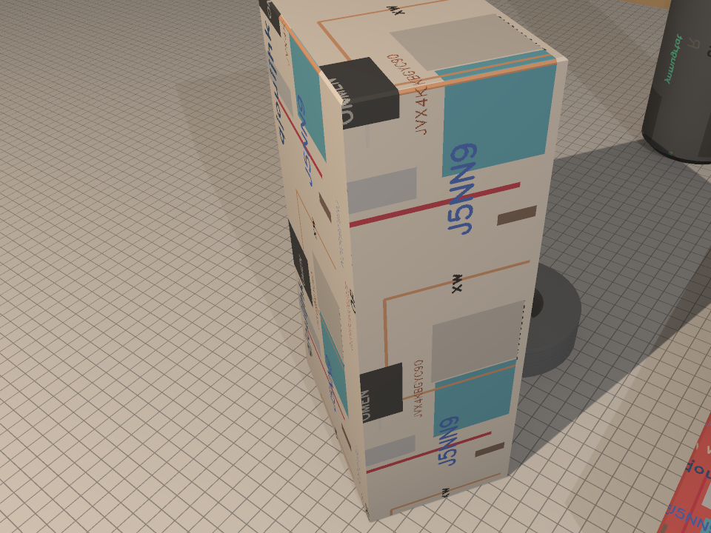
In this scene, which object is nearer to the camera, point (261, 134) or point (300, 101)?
point (300, 101)

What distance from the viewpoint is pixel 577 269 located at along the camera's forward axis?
15.53 inches

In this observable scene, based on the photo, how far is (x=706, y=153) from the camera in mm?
457

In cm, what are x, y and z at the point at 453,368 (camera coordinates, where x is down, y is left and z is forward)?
(3.4, -3.3, 24.1)

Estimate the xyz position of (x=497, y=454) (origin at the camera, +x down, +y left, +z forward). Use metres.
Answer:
(0.074, -0.056, 0.283)

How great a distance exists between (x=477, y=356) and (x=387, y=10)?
4.49 inches

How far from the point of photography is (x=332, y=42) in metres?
0.195

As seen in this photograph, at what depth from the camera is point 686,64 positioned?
0.432 m

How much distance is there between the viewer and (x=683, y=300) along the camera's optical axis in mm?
372

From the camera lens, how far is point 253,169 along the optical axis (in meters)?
0.492

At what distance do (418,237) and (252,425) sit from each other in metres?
0.160

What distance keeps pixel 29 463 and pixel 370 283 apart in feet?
0.654

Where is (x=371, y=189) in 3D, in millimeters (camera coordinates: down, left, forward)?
(-20, -4, 185)

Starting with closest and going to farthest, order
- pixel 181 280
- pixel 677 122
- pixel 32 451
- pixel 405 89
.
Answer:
pixel 405 89, pixel 32 451, pixel 181 280, pixel 677 122

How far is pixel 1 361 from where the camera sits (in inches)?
14.26

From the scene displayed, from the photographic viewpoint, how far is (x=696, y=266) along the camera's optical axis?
0.392 m

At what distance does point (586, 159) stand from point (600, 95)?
9.7cm

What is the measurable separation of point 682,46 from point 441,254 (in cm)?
30.8

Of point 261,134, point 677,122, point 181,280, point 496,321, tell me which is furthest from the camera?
point 261,134

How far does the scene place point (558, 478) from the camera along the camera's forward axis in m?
0.295

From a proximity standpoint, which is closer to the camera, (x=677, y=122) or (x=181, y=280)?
(x=181, y=280)

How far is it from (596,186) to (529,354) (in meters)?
0.173

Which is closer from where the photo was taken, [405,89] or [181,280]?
[405,89]
